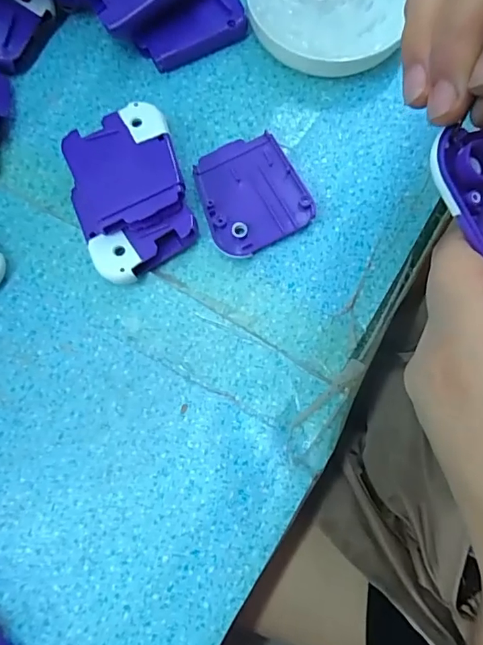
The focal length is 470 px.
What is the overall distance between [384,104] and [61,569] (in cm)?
28.1

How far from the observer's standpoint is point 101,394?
0.224 metres

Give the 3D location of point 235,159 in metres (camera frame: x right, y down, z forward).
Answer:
(-0.003, -0.086, 0.247)

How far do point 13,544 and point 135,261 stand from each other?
0.138 meters

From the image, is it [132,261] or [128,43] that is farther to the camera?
[128,43]

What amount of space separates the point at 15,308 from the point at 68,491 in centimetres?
9.2

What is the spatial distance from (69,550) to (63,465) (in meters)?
0.037

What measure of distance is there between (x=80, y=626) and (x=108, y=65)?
0.281m

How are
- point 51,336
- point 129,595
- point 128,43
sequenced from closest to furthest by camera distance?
point 129,595
point 51,336
point 128,43

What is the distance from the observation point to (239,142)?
0.820 ft

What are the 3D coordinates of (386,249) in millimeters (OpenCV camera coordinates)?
(74, -37, 238)

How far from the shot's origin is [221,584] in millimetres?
206

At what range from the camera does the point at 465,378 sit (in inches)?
4.86

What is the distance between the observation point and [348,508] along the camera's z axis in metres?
0.359

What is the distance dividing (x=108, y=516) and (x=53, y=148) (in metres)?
0.190

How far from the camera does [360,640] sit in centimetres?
38.3

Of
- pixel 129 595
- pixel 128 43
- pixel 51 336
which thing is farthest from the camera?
pixel 128 43

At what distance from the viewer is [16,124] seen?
0.837 feet

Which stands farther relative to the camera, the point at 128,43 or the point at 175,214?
the point at 128,43

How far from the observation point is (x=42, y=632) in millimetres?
201

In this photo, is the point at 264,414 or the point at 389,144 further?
the point at 389,144

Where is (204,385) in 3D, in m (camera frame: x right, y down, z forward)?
(-0.018, 0.030, 0.225)

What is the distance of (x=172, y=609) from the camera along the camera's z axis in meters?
0.203
